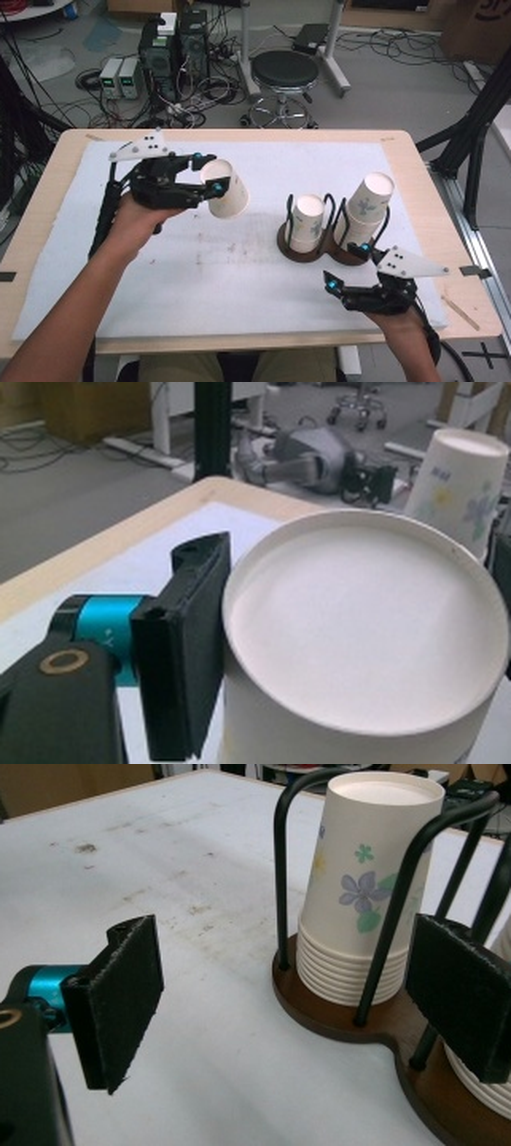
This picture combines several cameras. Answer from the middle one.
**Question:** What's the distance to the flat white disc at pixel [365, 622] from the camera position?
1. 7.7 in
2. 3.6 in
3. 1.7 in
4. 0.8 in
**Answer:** 2.

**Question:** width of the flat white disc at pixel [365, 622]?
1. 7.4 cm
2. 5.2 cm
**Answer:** 2.

